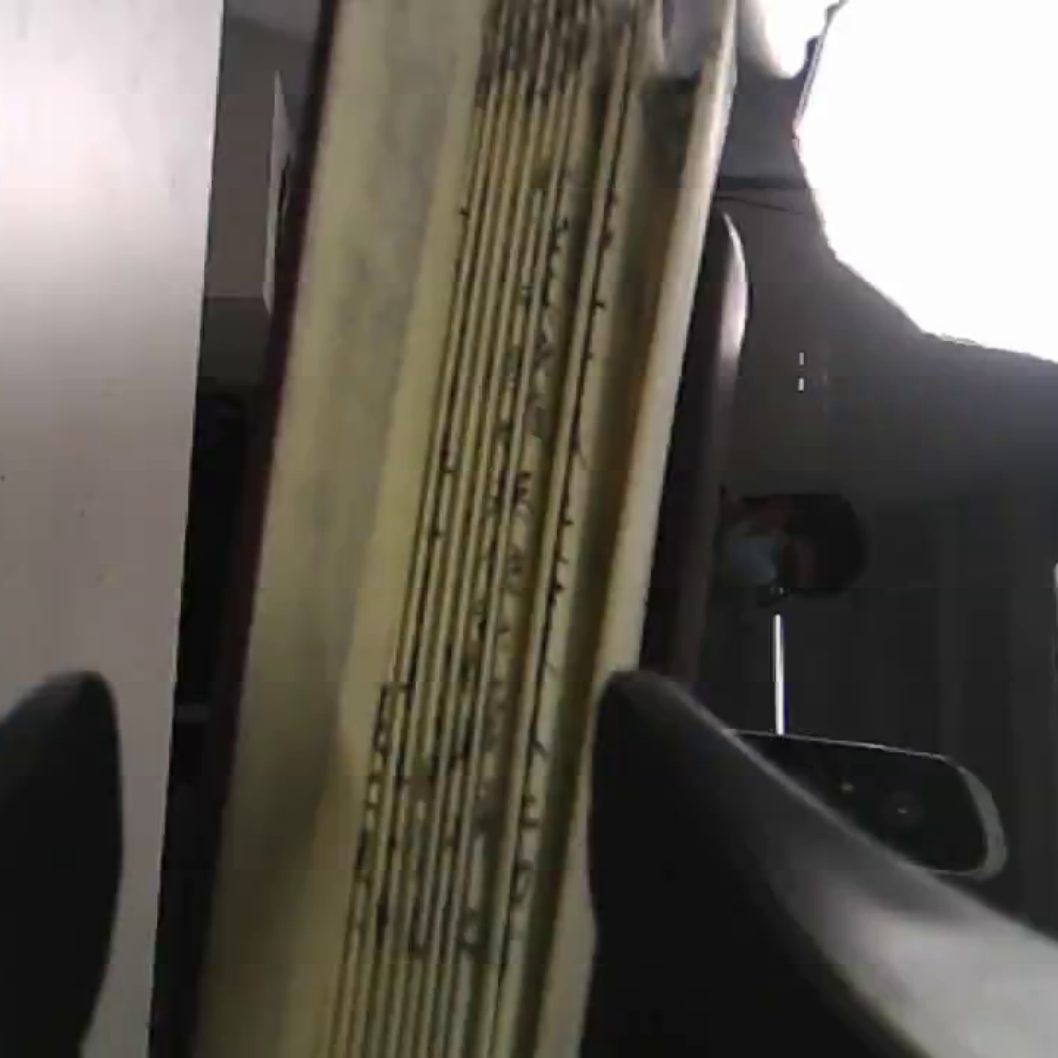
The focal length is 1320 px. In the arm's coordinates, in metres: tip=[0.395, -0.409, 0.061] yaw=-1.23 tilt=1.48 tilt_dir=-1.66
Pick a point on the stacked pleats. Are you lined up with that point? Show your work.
Stacked pleats: pixel (475, 515)
Where the gripper would land if lowered vertically: left of the image
Gap right in the image: about 0.044 m
Gap up in the image: about -0.011 m
Image right, in the arm's axes = (cos(yaw), sin(yaw)) = (cos(-1.23), sin(-1.23)) = (0.334, -0.942)
Image up, in the arm's axes = (-sin(yaw), cos(yaw)) = (0.942, 0.334)
Move = gap right * image right + gap up * image up = 0.044 * (0.334, -0.942) + (-0.011) * (0.942, 0.334) = (0.004, -0.045) m
Goal = tip + move = (0.395, -0.409) + (0.004, -0.045) = (0.399, -0.454) m
Length of the move = sqrt(0.004^2 + (-0.045)^2) = 0.045 m
Lined up (within 0.02 m)? 0.045 >= 0.02, so no
